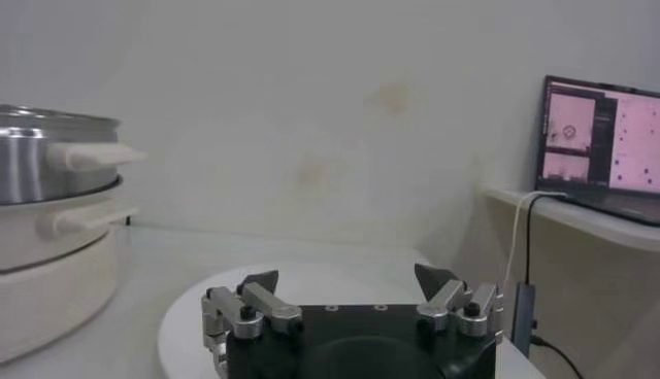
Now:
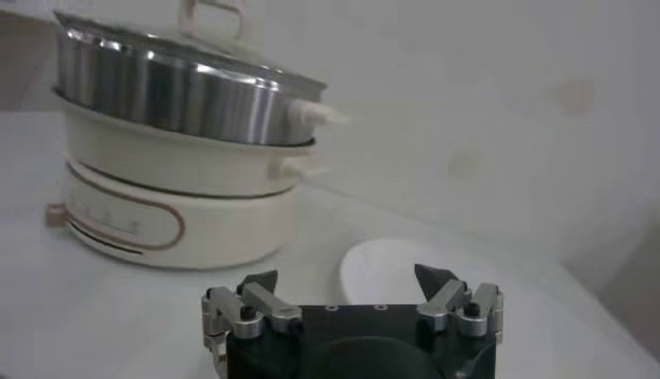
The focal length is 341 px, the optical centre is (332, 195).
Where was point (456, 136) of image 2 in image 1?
[297, 150]
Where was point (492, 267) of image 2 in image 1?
[349, 269]
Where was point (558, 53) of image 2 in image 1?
[367, 62]
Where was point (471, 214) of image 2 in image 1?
[330, 222]
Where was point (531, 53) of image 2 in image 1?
[345, 64]
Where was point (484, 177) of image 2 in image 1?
[332, 185]
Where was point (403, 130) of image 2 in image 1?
[245, 153]
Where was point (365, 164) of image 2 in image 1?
[214, 194]
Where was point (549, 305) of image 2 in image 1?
[399, 292]
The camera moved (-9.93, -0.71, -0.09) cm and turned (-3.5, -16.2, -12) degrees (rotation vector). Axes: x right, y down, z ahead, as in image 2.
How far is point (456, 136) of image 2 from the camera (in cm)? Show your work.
In image 1: (297, 150)
Lens distortion: small
Without the rotation = (297, 150) rotated by (3.5, 16.2, 12) degrees = (406, 132)
Shift in x = 406 − 456 = -50 px
Pixels from centre = 406 − 332 = 74 px
Depth = (focal length × move right − pixels from centre × move ahead) ÷ shift = (341 × (-9.93) − 74 × (-0.09)) ÷ (-50) = (-3386.13 − (-6.66)) ÷ (-50) = -3379.47 ÷ (-50) = 67.6 cm
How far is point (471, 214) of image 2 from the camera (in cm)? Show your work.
In image 1: (330, 222)
Lens distortion: small
Without the rotation = (330, 222) rotated by (3.5, 16.2, 12) degrees = (424, 211)
Shift in x = 424 − 471 = -47 px
Pixels from centre = 424 − 332 = 92 px
Depth = (focal length × move right − pixels from centre × move ahead) ÷ shift = (341 × (-9.93) − 92 × (-0.09)) ÷ (-47) = (-3386.13 − (-8.28)) ÷ (-47) = -3377.85 ÷ (-47) = 71.9 cm
